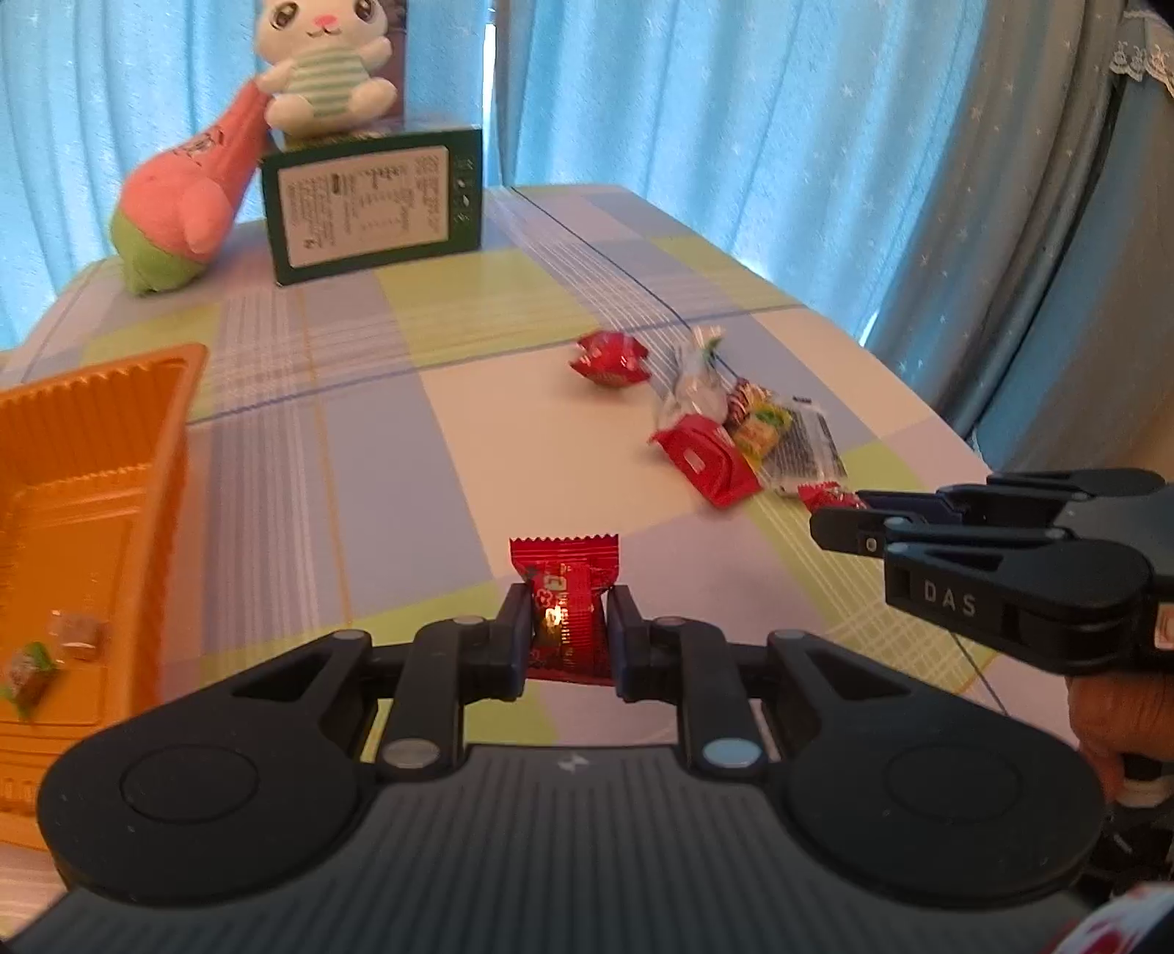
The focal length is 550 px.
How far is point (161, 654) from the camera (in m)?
0.19
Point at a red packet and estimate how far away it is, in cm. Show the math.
Pixel: (698, 445)
Opposite edges: (677, 423), (746, 496)
Size in the image = √((746 - 677)² + (496 - 423)²) = 100 px
True size ≈ 5.8 cm
Depth = focal length · true size / size in the image = 550 · 5.8 / 100 = 31.9 cm
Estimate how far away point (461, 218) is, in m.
0.48
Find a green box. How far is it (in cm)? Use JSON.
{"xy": [385, 194], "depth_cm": 42.8}
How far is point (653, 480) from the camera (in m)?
0.31
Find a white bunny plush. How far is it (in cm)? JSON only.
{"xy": [323, 48], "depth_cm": 33.4}
